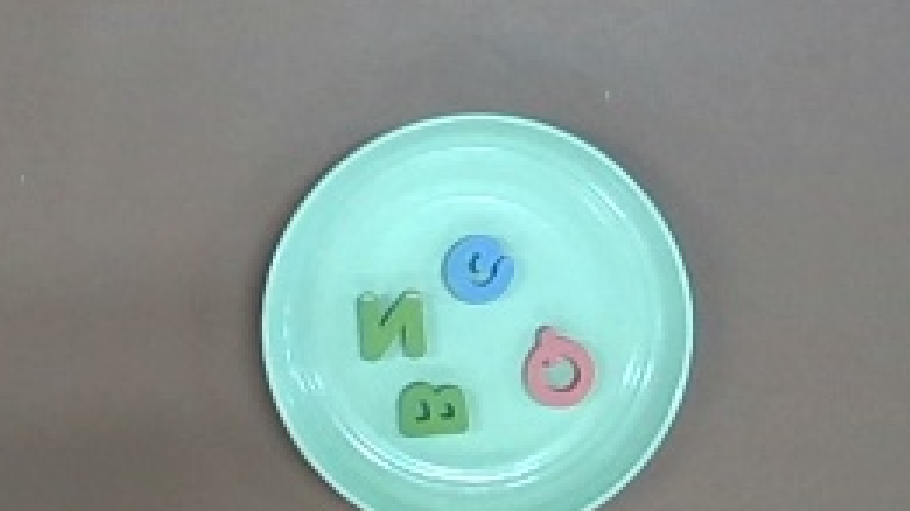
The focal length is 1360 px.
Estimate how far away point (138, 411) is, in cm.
65.4
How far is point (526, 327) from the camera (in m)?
0.65
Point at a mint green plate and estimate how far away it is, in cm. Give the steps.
Pixel: (481, 302)
Endpoints: (264, 329), (691, 329)
Span in pixels = 691 - 264 = 427 px
Physical span: about 19.9 cm
Depth = focal length * physical span / span in pixels = 1360 * 19.9 / 427 = 63.4 cm
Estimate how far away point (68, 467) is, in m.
0.65
